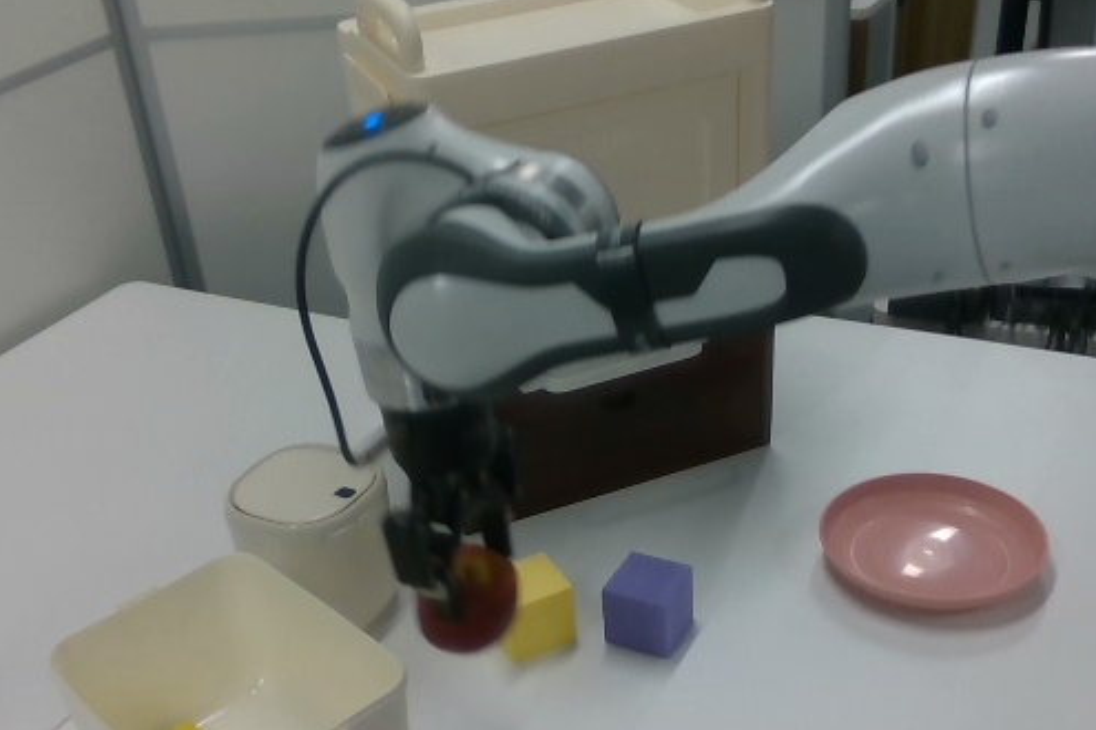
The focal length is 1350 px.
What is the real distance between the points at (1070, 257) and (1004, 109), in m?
0.08
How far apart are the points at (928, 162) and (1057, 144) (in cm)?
5.6
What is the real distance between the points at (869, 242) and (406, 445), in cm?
35.1
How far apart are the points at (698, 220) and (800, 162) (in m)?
0.06
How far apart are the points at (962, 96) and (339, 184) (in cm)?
34.6
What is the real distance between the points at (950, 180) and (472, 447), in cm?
36.4
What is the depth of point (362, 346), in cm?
84.6
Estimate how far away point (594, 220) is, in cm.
77.1
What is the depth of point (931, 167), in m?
0.63
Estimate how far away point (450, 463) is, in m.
0.88
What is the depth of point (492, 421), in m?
0.90
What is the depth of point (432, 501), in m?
0.90
